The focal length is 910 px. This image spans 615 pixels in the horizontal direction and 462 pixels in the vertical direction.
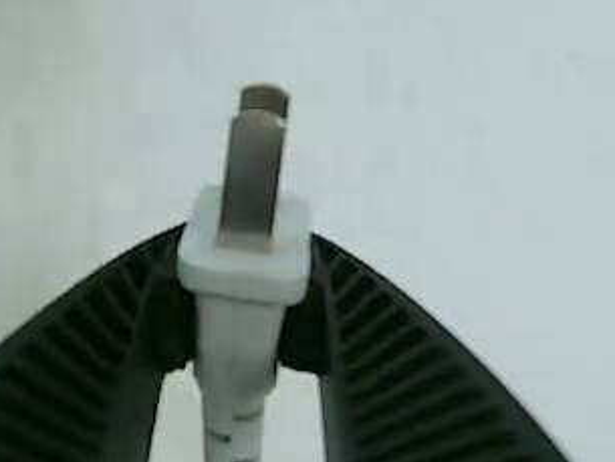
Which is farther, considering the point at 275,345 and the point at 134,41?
the point at 134,41

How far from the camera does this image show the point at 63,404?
0.10 m

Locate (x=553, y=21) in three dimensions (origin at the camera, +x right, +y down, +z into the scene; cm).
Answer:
(5.5, -4.7, 20.6)

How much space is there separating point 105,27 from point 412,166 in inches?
3.02

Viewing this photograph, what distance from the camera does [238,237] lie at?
0.393ft

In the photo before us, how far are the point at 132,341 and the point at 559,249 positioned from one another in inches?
5.60

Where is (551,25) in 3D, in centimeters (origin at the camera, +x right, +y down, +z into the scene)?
(5.5, -4.6, 20.6)

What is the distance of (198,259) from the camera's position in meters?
0.12

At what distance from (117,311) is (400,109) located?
4.39 inches

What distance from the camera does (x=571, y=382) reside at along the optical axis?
0.24 m

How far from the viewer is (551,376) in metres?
0.24

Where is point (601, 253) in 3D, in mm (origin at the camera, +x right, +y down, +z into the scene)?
(71, 5, 228)

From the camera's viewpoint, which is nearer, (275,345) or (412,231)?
(275,345)

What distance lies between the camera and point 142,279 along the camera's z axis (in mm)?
121

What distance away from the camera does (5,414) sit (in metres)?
0.10

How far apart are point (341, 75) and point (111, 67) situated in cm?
5.1

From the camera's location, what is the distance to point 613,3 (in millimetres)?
206

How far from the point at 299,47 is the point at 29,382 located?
0.391ft

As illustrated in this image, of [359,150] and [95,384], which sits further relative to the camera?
[359,150]

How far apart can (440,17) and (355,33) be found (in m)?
0.02

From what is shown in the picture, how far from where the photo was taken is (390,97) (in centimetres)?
20.7
